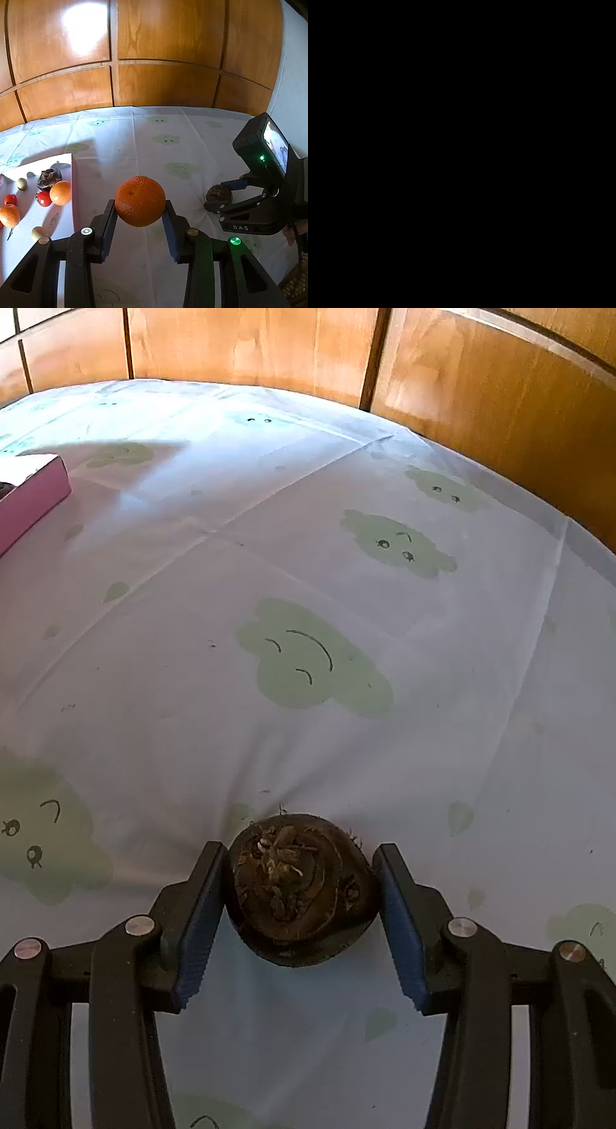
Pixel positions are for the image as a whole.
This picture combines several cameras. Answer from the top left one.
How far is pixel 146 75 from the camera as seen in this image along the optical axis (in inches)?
16.72

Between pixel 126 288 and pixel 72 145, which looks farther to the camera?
pixel 72 145

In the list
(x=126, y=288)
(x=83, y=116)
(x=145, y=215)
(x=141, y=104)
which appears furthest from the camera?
(x=141, y=104)

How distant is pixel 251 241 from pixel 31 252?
0.882 feet

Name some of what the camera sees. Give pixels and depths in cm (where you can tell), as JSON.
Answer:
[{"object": "box", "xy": [75, 201], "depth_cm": 17.8}, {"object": "dark wrinkled fruit", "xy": [49, 179], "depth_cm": 18.5}, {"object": "wicker chair seat", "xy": [306, 280]}]

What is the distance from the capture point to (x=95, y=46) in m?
0.32

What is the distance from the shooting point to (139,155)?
0.949 ft

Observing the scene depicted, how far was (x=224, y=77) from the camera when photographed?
46.3cm

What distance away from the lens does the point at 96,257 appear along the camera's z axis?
5.6 centimetres

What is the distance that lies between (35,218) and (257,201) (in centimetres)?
31.2

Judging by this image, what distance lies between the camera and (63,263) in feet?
0.39

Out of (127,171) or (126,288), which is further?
(127,171)

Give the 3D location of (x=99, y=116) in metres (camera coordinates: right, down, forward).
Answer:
(-0.159, -0.116, 0.404)

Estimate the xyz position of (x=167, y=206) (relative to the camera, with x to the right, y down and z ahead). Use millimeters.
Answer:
(11, 39, 105)

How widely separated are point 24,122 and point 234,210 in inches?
27.38

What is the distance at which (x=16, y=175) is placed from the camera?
19.2 cm

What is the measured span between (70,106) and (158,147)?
35.5 centimetres

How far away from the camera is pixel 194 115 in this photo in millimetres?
459
